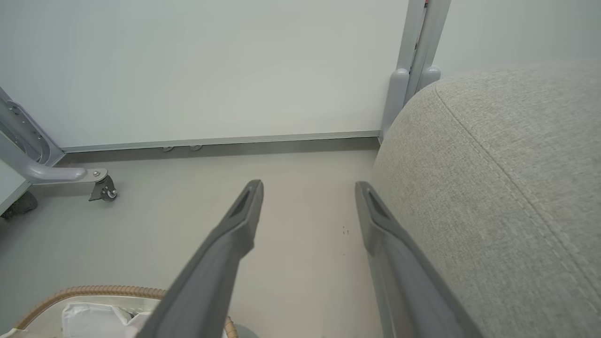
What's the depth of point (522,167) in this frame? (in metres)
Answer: Somewhere near 0.145 m.
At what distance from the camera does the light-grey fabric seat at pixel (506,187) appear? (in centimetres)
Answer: About 14.5 cm.
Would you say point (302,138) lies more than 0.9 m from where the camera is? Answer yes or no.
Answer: no
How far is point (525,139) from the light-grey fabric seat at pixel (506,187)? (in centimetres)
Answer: Roughly 4.1 cm.
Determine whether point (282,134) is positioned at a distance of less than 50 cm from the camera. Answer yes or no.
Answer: no
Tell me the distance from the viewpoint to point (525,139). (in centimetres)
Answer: Approximately 15.5 cm.
